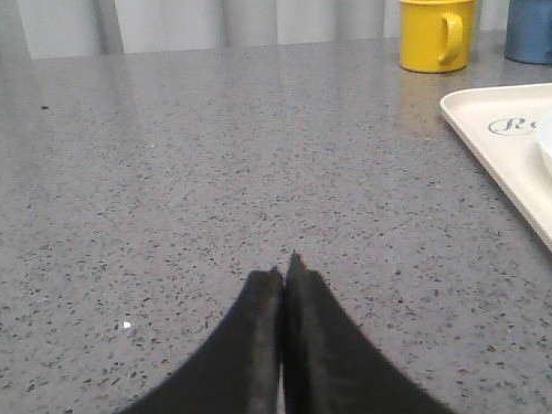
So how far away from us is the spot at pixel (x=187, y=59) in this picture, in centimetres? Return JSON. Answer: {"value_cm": 67.0}
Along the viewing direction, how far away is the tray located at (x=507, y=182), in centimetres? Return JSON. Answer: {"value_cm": 29.3}
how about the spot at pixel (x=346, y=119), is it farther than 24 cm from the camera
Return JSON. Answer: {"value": true}
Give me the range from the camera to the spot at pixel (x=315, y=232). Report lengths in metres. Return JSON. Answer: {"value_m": 0.286}
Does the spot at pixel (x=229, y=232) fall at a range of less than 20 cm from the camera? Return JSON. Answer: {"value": false}
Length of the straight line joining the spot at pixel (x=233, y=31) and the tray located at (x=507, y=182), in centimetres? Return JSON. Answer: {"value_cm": 50.5}
